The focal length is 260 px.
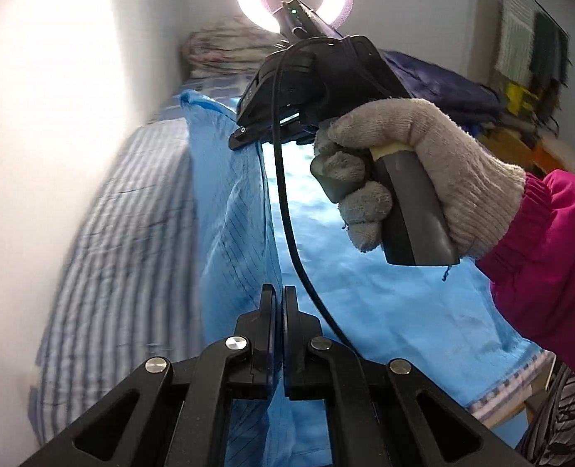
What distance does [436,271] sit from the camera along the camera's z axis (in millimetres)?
271

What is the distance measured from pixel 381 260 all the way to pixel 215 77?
1173mm

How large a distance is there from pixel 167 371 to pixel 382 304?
229 millimetres

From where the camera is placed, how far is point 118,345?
7.60 inches

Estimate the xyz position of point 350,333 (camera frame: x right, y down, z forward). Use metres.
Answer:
(0.060, 0.094, 0.225)

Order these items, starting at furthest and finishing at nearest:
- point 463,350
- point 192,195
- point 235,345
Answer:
1. point 192,195
2. point 463,350
3. point 235,345

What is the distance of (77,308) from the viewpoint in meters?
0.215

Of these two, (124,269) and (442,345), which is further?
(124,269)

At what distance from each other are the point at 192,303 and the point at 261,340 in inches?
7.21

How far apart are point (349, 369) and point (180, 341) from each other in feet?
0.641

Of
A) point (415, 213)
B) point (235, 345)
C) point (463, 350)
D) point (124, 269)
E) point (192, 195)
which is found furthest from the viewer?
point (192, 195)

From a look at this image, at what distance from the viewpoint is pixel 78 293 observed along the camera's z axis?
0.748 ft

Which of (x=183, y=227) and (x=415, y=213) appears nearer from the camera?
(x=415, y=213)

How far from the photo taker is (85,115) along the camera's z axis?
355 millimetres

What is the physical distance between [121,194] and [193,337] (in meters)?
0.287

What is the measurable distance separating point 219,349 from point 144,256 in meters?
0.253

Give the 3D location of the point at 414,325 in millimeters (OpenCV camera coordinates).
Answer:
(129, 93, 225)

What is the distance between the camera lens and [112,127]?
0.474 metres

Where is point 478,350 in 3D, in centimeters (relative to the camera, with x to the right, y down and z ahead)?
(19.4, 11.8, 18.6)

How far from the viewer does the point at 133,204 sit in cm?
34.0

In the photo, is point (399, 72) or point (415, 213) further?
point (399, 72)

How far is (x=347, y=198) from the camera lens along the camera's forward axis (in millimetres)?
129

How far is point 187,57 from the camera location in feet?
3.060
